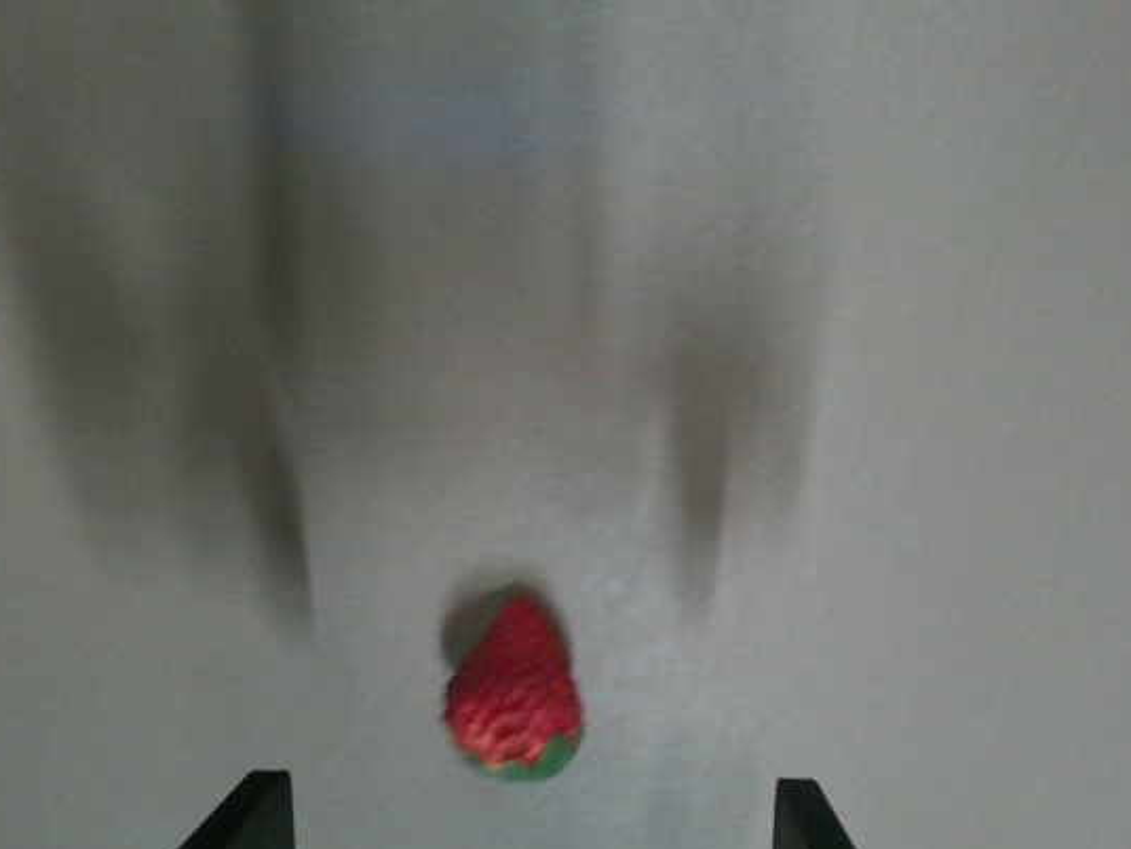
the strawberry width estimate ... 2.9 cm.
